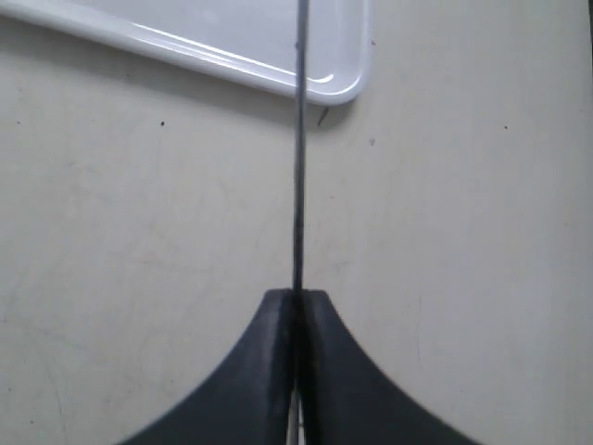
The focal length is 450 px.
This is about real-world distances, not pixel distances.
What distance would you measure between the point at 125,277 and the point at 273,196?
77 mm

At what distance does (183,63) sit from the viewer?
0.219 meters

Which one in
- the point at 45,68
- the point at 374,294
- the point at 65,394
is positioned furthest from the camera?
the point at 374,294

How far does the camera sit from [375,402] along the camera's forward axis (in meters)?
0.069

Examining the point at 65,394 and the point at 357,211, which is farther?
the point at 357,211

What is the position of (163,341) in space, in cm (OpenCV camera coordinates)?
(-5.4, 5.7, 18.8)

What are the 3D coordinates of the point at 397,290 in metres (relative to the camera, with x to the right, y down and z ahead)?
(0.053, 0.046, 0.237)

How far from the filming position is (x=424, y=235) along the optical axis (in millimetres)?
253

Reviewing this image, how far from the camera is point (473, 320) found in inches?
9.83

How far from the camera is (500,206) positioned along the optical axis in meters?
0.281

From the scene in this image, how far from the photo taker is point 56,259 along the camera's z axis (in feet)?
0.595

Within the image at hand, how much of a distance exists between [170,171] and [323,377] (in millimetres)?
152

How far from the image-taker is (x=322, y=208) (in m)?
0.233

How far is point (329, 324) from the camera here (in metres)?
0.096

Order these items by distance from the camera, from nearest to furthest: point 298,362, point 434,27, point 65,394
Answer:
point 298,362, point 65,394, point 434,27

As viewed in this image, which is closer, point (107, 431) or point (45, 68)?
point (107, 431)

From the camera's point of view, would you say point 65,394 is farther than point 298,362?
Yes

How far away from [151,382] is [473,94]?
252 mm

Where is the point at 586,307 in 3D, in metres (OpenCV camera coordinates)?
(0.181, 0.065, 0.286)

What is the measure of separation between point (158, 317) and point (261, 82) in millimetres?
123

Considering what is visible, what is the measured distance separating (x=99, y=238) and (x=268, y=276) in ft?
0.244

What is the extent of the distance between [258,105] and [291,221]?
0.205ft

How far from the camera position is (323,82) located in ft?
0.820
